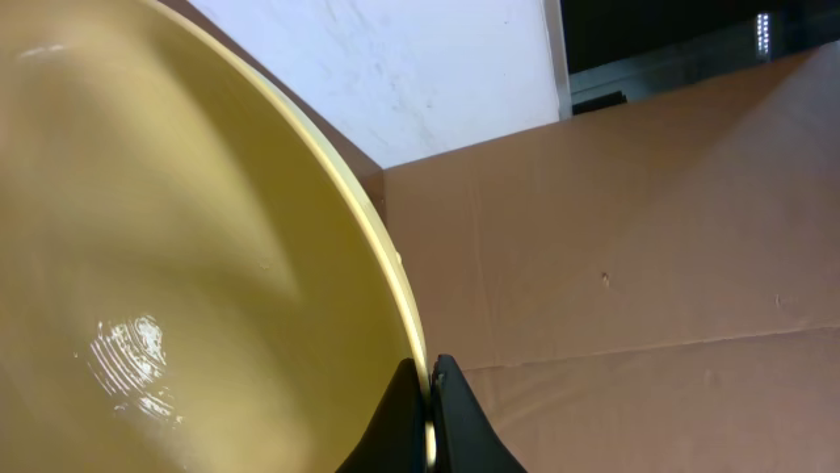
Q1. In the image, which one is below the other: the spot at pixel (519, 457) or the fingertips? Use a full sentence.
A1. The spot at pixel (519, 457) appears below the fingertips in the image.

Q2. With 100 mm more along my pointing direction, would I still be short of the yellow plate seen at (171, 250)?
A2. No.

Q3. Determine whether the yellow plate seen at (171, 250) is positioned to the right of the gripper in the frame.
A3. No.

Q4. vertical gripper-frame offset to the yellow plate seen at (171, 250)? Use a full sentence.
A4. The up/down offset of the yellow plate seen at (171, 250) from the tool axis, in the gripper frame, is 11 mm up.

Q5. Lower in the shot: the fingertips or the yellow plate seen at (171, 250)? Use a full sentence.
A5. The fingertips are lower in the shot.

